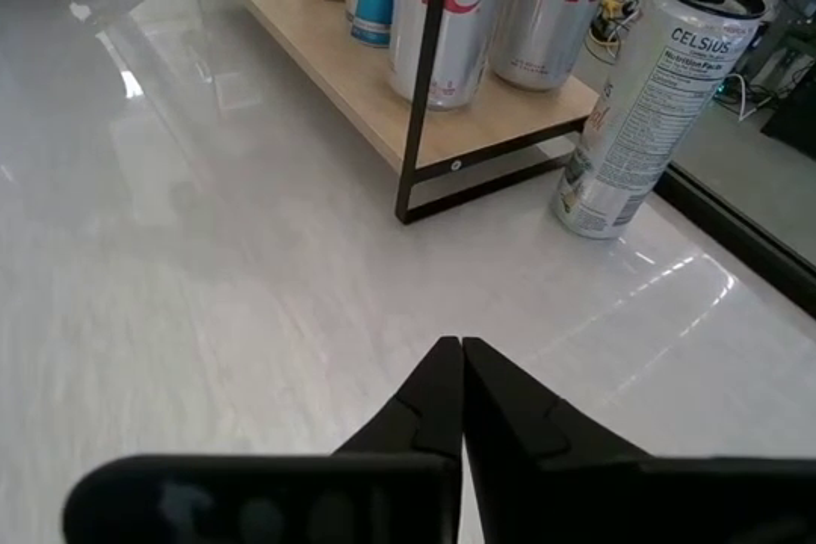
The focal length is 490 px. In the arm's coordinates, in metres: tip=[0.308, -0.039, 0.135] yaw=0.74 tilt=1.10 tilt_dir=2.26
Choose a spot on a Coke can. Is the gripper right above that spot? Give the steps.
Coke can: at (458, 37)
Going straight down, the gripper lands at: (403, 537)
Offset right in the picture ≈ 0.020 m
Offset up in the picture ≈ 0.253 m
Picture right, in the arm's axes = (cos(yaw), sin(yaw)) = (cos(0.74), sin(0.74)) = (0.738, 0.674)
Picture up, in the arm's axes = (-sin(yaw), cos(yaw)) = (-0.674, 0.738)
Move = offset right * picture right + offset up * picture up = 0.020 * (0.738, 0.674) + 0.253 * (-0.674, 0.738) = (-0.156, 0.200) m
Goal = tip + move = (0.308, -0.039) + (-0.156, 0.200) = (0.152, 0.161) m
Distance to move = sqrt((-0.156)^2 + 0.200^2) = 0.254 m
Lined up (within 0.02 m)? 0.254 >= 0.02, so no
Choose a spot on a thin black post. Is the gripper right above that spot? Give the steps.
Thin black post: at (417, 127)
Going straight down, the gripper lands at: (403, 537)
Offset right in the picture ≈ -0.002 m
Offset up in the picture ≈ 0.193 m
Picture right, in the arm's axes = (cos(yaw), sin(yaw)) = (cos(0.74), sin(0.74)) = (0.738, 0.674)
Picture up, in the arm's axes = (-sin(yaw), cos(yaw)) = (-0.674, 0.738)
Move = offset right * picture right + offset up * picture up = -0.002 * (0.738, 0.674) + 0.193 * (-0.674, 0.738) = (-0.132, 0.141) m
Goal = tip + move = (0.308, -0.039) + (-0.132, 0.141) = (0.176, 0.102) m
Distance to move = sqrt((-0.132)^2 + 0.141^2) = 0.193 m
Lined up (within 0.02 m)? 0.193 >= 0.02, so no
